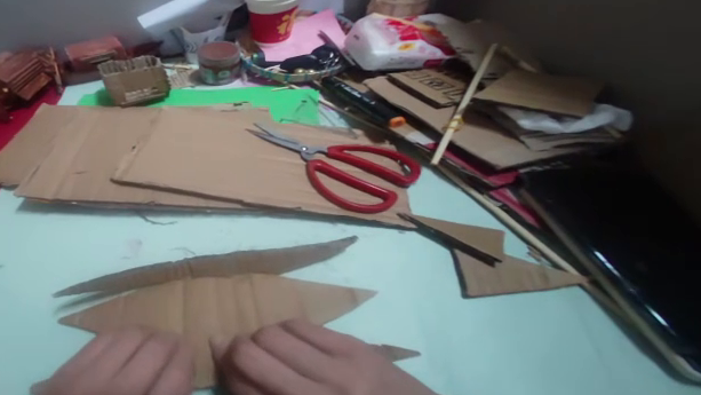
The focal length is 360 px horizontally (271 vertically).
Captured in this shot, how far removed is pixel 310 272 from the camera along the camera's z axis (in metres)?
0.301

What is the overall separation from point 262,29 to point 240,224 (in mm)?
377

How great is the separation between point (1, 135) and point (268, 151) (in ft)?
1.191

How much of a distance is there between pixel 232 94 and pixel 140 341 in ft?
1.290

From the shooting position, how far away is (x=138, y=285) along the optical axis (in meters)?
0.246

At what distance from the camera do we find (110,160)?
29.7 centimetres

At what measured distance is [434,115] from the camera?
410 mm

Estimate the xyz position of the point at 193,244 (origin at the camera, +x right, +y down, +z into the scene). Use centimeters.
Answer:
(-12.6, 5.8, 29.5)

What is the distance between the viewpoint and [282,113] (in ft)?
1.386

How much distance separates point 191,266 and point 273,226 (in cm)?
8.8

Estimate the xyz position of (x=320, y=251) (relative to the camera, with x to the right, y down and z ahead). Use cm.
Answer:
(-2.3, 5.5, 29.7)

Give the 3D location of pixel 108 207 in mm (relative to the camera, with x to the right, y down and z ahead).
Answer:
(-208, 19, 279)

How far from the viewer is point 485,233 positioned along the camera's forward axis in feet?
1.170

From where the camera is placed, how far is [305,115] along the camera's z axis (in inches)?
16.99

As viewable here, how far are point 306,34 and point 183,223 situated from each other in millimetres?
426

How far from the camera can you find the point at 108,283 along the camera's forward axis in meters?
0.229

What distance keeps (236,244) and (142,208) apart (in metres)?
0.095

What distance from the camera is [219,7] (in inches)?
17.39
